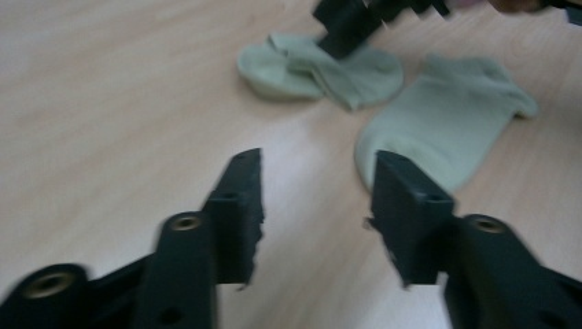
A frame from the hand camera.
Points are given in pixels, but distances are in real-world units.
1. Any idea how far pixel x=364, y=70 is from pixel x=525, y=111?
around 13.0cm
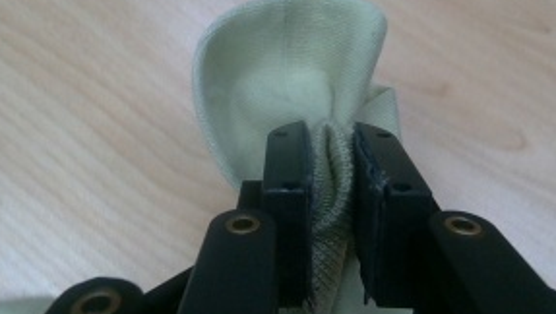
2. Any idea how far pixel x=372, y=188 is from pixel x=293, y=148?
around 2.0cm
